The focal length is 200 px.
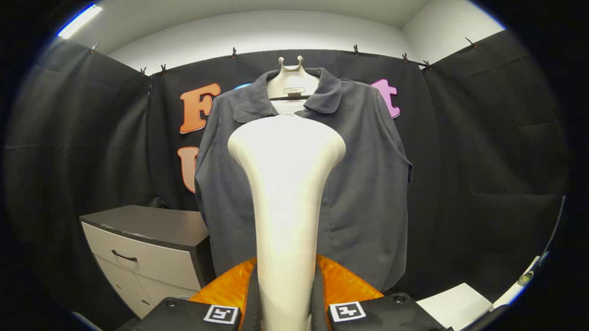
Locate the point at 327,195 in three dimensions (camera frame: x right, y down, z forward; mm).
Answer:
(66, 67, 373)

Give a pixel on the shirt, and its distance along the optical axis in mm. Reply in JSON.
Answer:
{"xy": [364, 192], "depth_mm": 371}

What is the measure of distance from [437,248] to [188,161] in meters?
1.71

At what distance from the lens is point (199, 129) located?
3.604 ft

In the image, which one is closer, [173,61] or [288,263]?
[288,263]

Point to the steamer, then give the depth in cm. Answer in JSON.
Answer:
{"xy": [287, 204], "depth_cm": 11.2}

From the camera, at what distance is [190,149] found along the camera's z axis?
1.10 m

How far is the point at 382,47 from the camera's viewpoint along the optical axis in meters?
1.11

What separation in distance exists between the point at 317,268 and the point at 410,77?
55.05 inches

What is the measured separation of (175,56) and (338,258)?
184.0 cm

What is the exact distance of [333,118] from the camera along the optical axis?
1.307ft

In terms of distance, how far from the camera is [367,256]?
13.37 inches

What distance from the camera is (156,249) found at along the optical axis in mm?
343

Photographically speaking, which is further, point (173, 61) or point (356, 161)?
point (173, 61)

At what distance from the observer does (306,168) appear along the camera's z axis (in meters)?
0.12

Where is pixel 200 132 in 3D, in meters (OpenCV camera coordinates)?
(-0.580, -0.241, 1.099)

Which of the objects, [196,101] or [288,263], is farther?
[196,101]

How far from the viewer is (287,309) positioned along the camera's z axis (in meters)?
0.08

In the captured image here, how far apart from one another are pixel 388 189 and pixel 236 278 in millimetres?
342
